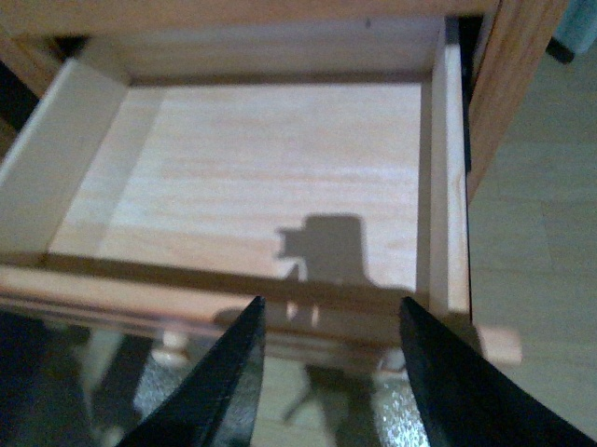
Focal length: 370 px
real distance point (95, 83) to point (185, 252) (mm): 211
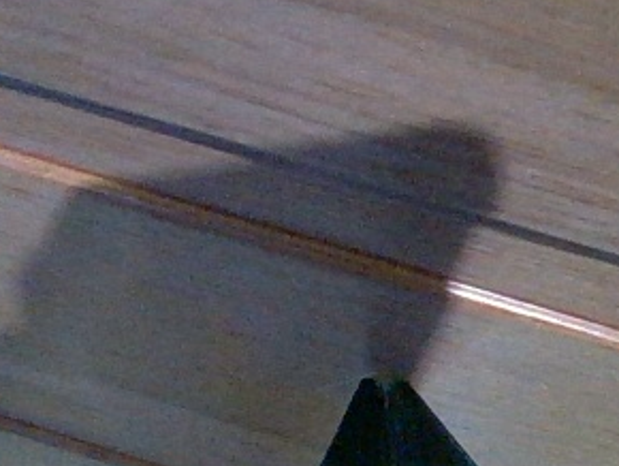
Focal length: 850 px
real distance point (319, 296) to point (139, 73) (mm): 32
